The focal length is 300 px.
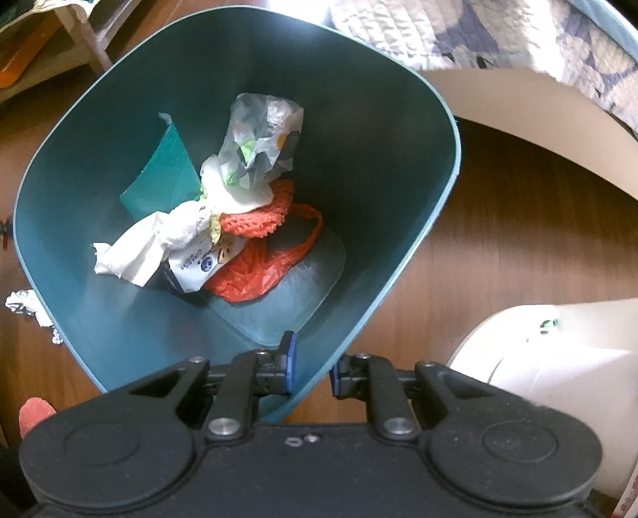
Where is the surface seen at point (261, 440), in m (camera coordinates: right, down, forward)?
(-0.012, 0.033, 0.051)

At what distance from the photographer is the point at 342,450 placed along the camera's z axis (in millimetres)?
49

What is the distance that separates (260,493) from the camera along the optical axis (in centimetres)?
3.7

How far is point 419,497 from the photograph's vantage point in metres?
0.035

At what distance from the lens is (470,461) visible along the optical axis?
4.0cm

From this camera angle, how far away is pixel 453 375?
0.080 metres

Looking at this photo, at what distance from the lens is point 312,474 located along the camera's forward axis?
4.2 centimetres

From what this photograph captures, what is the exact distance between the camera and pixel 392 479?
40 mm

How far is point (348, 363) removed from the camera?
10.3cm

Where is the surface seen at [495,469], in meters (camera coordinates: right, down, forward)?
(0.031, 0.034, 0.037)

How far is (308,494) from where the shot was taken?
0.122 ft

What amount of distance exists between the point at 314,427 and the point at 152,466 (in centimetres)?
3.4

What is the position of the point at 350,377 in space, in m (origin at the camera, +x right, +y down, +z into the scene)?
(0.010, 0.035, 0.095)

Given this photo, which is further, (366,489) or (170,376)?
(170,376)

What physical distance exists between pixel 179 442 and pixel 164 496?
0.014m

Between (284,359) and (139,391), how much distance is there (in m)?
0.052

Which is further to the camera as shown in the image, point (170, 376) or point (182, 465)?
point (170, 376)

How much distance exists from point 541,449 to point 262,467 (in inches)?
2.14
